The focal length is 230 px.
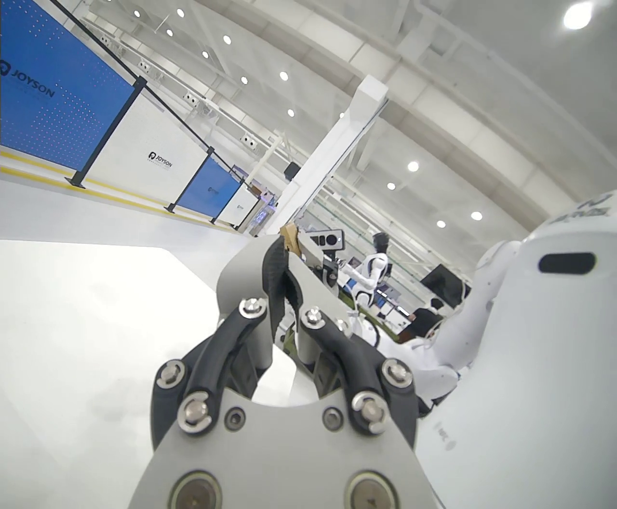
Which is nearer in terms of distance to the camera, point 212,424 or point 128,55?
point 212,424

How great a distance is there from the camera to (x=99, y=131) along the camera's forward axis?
2.08 metres

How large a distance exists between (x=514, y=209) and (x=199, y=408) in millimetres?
8148

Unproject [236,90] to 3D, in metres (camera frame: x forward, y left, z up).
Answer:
(7.308, 1.801, 5.418)

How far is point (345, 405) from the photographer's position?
7.1cm

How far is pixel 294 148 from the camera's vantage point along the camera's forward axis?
7441mm

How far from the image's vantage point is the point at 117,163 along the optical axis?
2.54 m

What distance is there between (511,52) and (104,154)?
723.8 cm

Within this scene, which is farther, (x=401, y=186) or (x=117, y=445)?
(x=401, y=186)

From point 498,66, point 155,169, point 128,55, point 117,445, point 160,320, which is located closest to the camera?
point 117,445

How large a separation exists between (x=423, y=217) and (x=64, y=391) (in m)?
8.29

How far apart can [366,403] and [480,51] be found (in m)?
7.19

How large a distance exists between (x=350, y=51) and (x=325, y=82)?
0.93 m

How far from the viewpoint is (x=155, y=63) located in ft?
21.92

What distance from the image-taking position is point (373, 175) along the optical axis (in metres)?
7.47

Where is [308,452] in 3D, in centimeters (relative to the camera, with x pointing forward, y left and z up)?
(5.9, -0.5, -5.2)

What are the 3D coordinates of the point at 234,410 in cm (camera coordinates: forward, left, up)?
(6.9, 1.7, -4.7)

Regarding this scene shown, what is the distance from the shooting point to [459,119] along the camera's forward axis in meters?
5.31

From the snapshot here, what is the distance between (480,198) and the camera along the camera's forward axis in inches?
233.63

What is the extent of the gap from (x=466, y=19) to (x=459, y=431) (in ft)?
23.22

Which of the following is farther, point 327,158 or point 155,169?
point 327,158

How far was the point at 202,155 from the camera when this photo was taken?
3677 millimetres

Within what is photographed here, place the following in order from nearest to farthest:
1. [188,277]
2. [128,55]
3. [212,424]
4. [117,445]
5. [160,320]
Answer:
[212,424]
[117,445]
[160,320]
[188,277]
[128,55]
